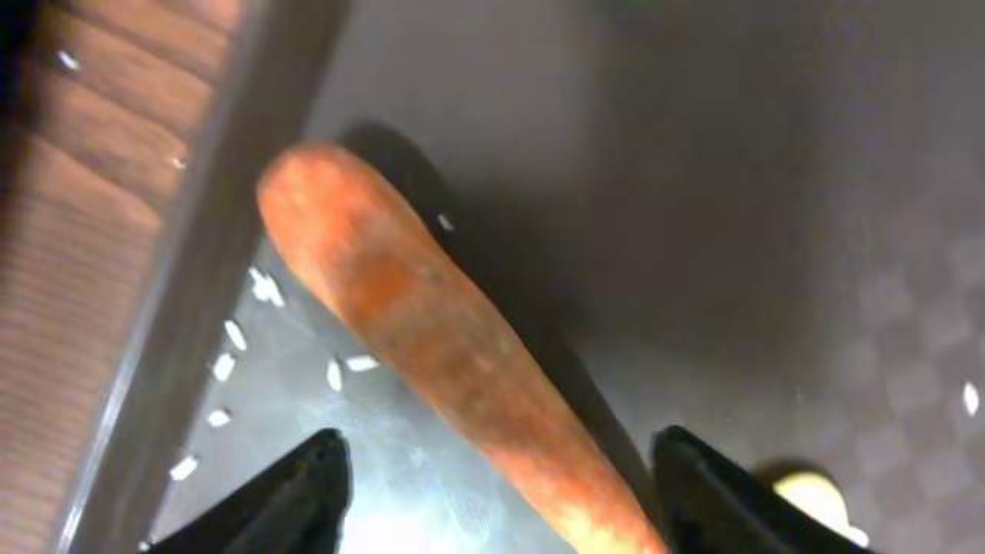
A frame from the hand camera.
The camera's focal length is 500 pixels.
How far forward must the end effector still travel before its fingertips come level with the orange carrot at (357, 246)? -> Approximately 0.017 metres.
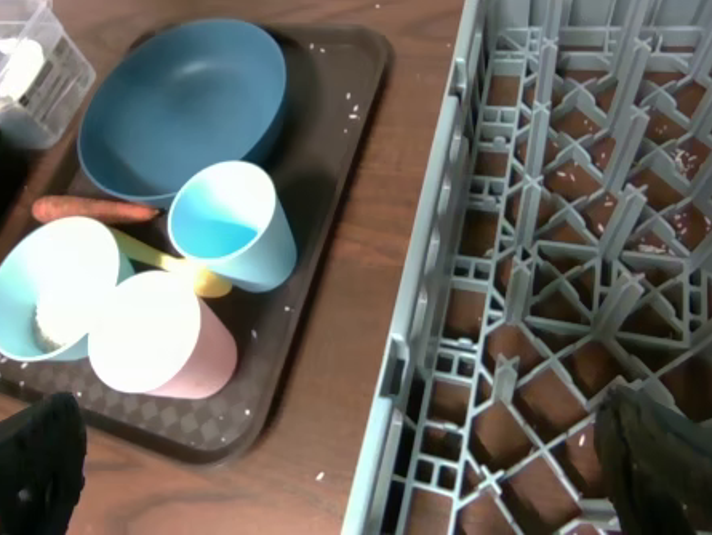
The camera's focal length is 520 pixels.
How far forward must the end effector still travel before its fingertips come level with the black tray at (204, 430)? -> Approximately 0.207 metres.
